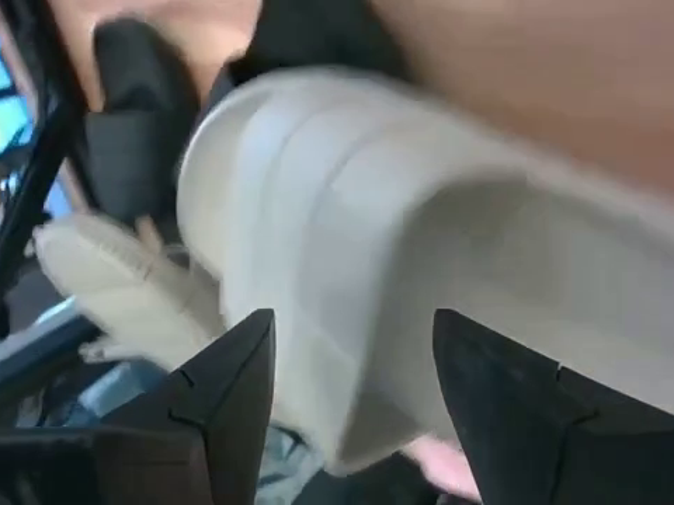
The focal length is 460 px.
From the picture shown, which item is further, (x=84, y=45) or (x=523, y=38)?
(x=84, y=45)

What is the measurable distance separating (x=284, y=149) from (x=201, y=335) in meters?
0.15

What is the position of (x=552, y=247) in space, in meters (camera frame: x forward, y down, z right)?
(0.151, -0.002, 0.070)

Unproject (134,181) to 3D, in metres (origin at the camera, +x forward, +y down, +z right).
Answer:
(0.285, -0.045, -0.128)

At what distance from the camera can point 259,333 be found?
0.302ft

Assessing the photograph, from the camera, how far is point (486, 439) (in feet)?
0.27

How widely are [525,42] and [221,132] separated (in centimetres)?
11.2

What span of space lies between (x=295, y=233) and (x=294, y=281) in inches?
0.56

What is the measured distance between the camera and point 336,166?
12.2cm

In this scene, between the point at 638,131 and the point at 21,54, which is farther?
the point at 21,54

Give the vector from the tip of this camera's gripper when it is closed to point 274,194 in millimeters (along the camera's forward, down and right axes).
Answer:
(27, -36, -26)

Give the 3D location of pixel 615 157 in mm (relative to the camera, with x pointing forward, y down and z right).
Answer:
(155, -32, 93)

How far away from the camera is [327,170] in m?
0.12

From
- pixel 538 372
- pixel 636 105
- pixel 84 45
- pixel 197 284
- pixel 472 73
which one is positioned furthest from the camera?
pixel 84 45

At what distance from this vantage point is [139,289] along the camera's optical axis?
0.24 m

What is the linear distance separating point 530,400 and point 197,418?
0.05m

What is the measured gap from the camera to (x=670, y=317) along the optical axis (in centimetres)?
14.3

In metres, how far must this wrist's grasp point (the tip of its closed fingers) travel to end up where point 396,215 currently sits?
0.03

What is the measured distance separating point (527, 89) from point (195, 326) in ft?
0.64

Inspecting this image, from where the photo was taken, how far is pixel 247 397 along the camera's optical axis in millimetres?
79

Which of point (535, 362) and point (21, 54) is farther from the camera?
point (21, 54)

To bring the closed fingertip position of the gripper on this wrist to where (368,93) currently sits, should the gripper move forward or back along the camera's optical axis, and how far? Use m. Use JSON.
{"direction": "forward", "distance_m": 0.036}

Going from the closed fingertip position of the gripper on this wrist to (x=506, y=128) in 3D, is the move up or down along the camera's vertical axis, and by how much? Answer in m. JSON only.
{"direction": "up", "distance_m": 0.066}

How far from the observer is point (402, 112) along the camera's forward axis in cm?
13.2

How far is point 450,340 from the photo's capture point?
0.09 m

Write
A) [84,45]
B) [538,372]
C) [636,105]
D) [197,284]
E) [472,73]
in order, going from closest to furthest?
[538,372], [636,105], [472,73], [197,284], [84,45]

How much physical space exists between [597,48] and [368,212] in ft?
0.31
